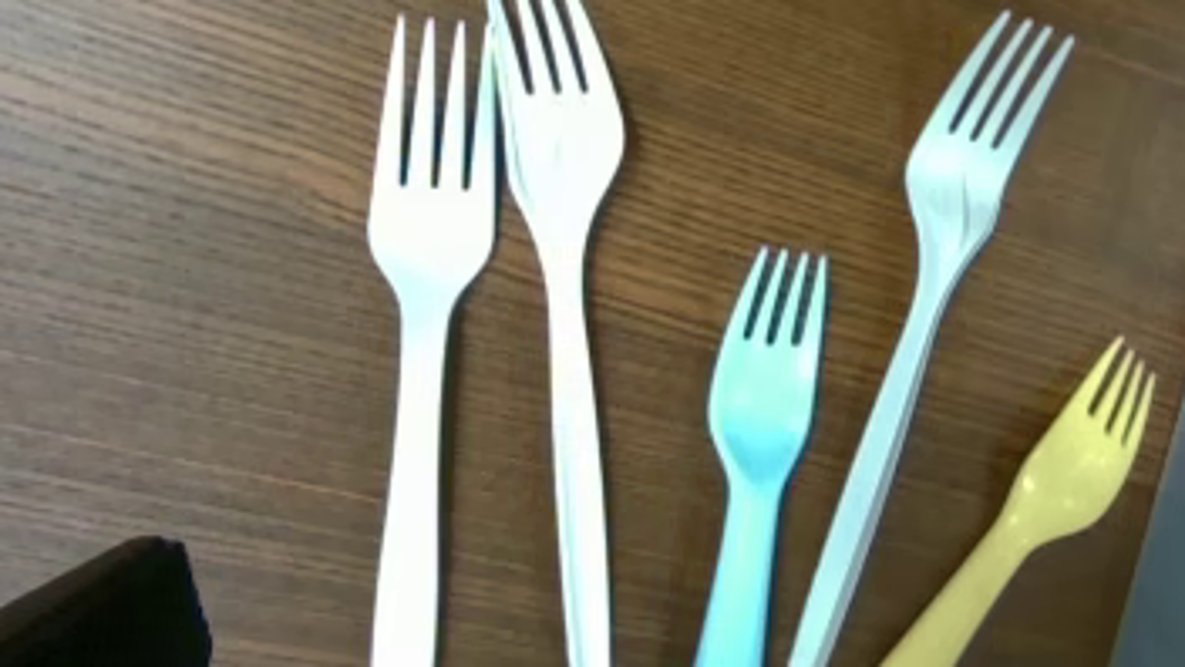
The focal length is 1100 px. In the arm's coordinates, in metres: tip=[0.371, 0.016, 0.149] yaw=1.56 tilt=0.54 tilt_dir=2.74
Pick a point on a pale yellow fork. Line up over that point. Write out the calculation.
Pale yellow fork: at (1078, 459)
Spot straight below the gripper: (564, 378)
Offset right in the image ≈ 0.127 m
Offset up in the image ≈ -0.022 m
Image right, in the arm's axes = (cos(yaw), sin(yaw)) = (cos(1.56), sin(1.56)) = (0.011, 1.000)
Image up, in the arm's axes = (-sin(yaw), cos(yaw)) = (-1.000, 0.011)
Move = offset right · image right + offset up · image up = 0.127 · (0.011, 1.000) + (-0.022) · (-1.000, 0.011) = (0.023, 0.127) m
Target = tip + move = (0.371, 0.016) + (0.023, 0.127) = (0.394, 0.143) m
Distance to move = √(0.023² + 0.127²) = 0.129 m
Lined up to begin with (within 0.02 m)? 0.129 ≥ 0.02, so no
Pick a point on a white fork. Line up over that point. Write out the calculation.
White fork: at (435, 207)
Spot straight below the gripper: (564, 378)
Offset right in the image ≈ -0.029 m
Offset up in the image ≈ 0.039 m
Image right, in the arm's axes = (cos(yaw), sin(yaw)) = (cos(1.56), sin(1.56)) = (0.011, 1.000)
Image up, in the arm's axes = (-sin(yaw), cos(yaw)) = (-1.000, 0.011)
Move = offset right · image right + offset up · image up = -0.029 · (0.011, 1.000) + 0.039 · (-1.000, 0.011) = (-0.039, -0.029) m
Target = tip + move = (0.371, 0.016) + (-0.039, -0.029) = (0.332, -0.013) m
Distance to move = √((-0.039)² + (-0.029)²) = 0.049 m
Lined up to begin with (within 0.02 m)? 0.049 ≥ 0.02, so no
